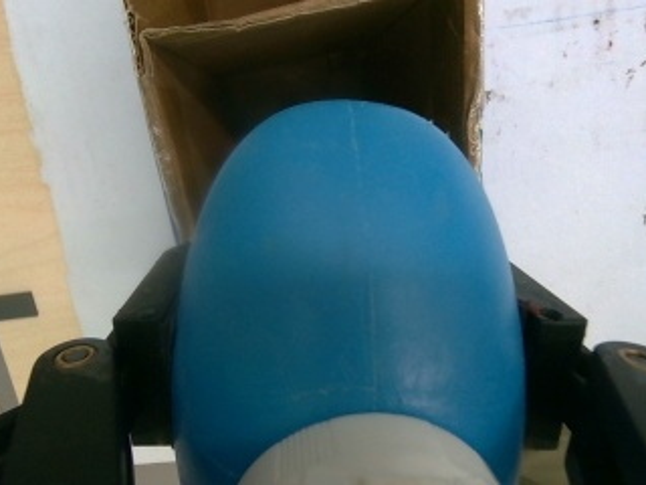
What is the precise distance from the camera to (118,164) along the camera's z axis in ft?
0.978

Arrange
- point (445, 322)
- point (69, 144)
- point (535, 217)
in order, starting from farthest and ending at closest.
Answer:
point (535, 217) > point (69, 144) > point (445, 322)

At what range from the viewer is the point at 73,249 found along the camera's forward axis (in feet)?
1.026

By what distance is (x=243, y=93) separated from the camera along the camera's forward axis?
0.287 metres

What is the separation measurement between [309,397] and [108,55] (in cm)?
30.0

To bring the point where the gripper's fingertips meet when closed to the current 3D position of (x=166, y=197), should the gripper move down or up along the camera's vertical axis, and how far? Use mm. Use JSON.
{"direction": "up", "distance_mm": 23}

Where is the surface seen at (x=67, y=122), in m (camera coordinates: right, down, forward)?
(-0.178, -0.084, 0.289)

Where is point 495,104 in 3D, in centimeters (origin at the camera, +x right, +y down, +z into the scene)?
(11.5, -9.3, 30.6)

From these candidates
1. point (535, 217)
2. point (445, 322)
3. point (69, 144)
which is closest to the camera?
point (445, 322)

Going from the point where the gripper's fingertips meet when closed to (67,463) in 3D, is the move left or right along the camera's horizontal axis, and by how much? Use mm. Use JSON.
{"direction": "left", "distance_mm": 29}

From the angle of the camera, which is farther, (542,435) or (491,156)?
(491,156)

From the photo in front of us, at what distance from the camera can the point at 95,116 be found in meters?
0.289

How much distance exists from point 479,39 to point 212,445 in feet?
0.418

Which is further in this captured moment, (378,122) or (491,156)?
(491,156)

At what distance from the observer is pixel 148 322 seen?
0.071 meters

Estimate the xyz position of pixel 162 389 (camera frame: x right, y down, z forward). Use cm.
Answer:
(-2.8, 2.5, 7.3)

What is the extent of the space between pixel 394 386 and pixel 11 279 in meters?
0.371

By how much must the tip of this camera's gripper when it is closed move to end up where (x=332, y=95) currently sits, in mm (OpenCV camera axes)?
(6, -104, 177)

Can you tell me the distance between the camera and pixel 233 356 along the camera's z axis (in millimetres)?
65

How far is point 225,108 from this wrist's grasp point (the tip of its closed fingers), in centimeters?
19.6

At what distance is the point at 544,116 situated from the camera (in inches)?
12.23

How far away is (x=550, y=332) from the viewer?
7.7 cm

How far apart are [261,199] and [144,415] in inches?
1.70

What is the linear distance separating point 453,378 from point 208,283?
4.0cm

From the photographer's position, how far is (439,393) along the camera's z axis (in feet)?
0.207

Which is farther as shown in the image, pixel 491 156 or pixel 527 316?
pixel 491 156
